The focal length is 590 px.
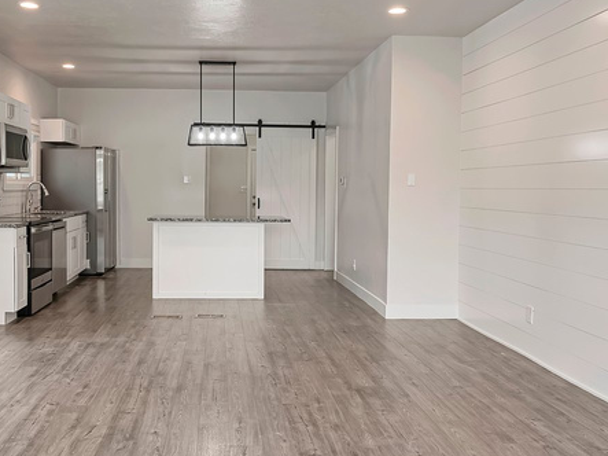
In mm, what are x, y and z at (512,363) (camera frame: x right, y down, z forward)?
(1481, 968, 4541)

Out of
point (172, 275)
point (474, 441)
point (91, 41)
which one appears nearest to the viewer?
point (474, 441)

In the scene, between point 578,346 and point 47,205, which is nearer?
point 578,346

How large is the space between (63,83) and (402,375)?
6.28 m

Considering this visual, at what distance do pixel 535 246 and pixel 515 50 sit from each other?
1569 mm

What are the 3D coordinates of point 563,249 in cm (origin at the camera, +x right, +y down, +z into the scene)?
(171, 13, 421)

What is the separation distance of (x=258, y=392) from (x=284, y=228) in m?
5.36

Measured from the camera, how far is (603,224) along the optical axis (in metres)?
3.82

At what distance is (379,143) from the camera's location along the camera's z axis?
20.1 ft

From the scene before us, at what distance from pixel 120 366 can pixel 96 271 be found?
164 inches

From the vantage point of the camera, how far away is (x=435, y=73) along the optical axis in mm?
5770

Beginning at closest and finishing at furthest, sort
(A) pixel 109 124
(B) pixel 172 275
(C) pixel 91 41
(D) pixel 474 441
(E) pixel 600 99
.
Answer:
(D) pixel 474 441 < (E) pixel 600 99 < (C) pixel 91 41 < (B) pixel 172 275 < (A) pixel 109 124

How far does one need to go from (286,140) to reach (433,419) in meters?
6.01

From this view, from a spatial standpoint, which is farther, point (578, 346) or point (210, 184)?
point (210, 184)

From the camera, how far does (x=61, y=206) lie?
7551 mm

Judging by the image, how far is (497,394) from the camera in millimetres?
3862

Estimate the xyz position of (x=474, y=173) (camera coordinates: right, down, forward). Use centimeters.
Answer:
(151, -51, 557)

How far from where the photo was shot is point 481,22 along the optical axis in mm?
5270

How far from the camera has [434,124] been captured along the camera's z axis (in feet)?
19.0

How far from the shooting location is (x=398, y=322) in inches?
226

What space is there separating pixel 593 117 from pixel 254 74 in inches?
176

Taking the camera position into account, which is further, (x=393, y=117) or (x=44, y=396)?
(x=393, y=117)

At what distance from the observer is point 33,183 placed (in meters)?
7.09
